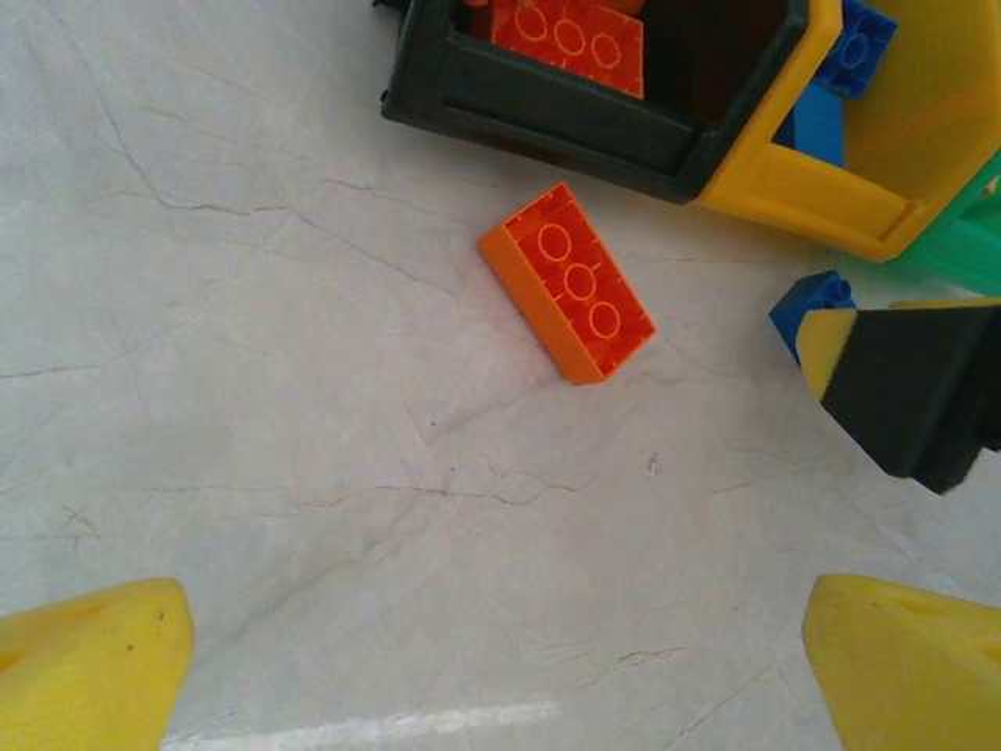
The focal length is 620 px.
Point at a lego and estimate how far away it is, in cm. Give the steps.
Position in the image: (548, 254)
Edges: (519, 212), (621, 364)
Span in the image = sqrt((621 - 519)^2 + (364 - 212)^2) = 183 px
Real span ≈ 6.3 cm
Distance = focal length * real span / span in the image = 620 * 6.3 / 183 = 21.3 cm
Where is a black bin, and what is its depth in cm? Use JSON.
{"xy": [713, 53], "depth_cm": 21.3}
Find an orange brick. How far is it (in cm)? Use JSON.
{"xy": [582, 38], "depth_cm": 22.0}
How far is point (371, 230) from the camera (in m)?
0.201
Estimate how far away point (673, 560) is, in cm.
24.4
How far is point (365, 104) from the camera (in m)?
0.204
